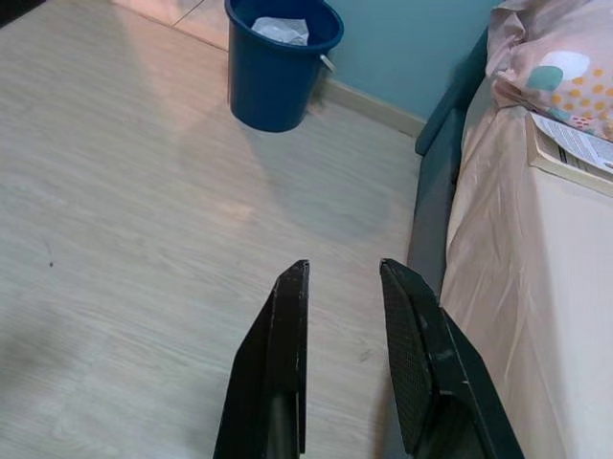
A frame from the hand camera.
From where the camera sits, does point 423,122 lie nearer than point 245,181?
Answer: No.
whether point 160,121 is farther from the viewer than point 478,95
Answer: Yes.
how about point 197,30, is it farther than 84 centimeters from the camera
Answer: Yes.
